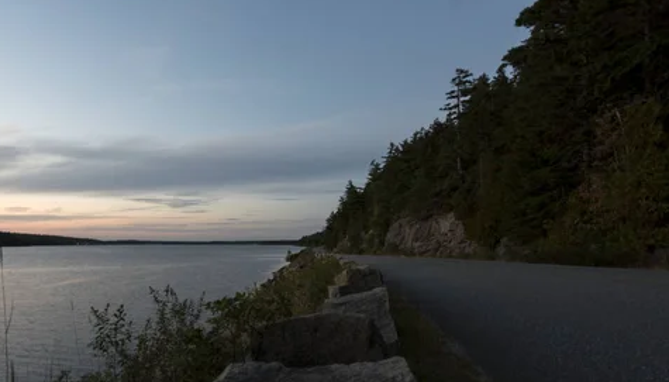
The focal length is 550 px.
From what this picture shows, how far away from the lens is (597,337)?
23.5 ft

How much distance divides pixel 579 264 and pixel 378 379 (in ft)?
70.0

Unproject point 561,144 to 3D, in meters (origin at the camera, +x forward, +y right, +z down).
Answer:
(28.81, 11.67, -2.38)

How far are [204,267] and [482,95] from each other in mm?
45137

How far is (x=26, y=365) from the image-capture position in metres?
13.2

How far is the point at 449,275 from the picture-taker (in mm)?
19616

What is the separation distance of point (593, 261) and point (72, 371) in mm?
18524

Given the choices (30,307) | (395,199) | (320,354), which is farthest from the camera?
(395,199)

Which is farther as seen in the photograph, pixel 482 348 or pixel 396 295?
pixel 396 295

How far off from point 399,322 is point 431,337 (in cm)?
103

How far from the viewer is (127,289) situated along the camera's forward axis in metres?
36.3

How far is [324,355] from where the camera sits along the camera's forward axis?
14.5 feet

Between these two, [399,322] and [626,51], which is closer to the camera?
[399,322]

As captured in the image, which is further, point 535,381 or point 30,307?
point 30,307

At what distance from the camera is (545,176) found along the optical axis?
94.3 ft

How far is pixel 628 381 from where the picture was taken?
5203 mm

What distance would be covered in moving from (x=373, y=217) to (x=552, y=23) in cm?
4932

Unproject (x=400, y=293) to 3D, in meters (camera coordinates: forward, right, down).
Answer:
(13.64, 1.63, 2.54)

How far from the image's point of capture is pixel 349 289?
10.0m

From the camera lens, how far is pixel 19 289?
3959cm

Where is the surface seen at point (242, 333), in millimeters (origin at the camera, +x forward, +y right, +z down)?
(5687, -952, 1479)

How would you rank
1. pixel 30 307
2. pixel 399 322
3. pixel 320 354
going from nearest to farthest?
pixel 320 354
pixel 399 322
pixel 30 307

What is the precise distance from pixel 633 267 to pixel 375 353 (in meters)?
18.6
